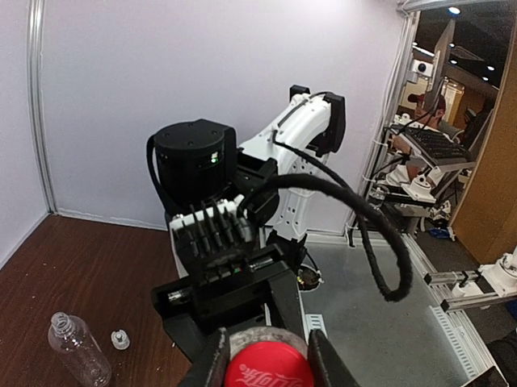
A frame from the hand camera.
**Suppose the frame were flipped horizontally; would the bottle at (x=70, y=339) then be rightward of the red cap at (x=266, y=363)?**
yes

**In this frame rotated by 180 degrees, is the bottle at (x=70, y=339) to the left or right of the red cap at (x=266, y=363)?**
right

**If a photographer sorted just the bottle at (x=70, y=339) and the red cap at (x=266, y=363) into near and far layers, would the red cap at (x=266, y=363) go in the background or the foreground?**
the foreground

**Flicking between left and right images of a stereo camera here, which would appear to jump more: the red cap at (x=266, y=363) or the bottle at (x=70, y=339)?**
the red cap

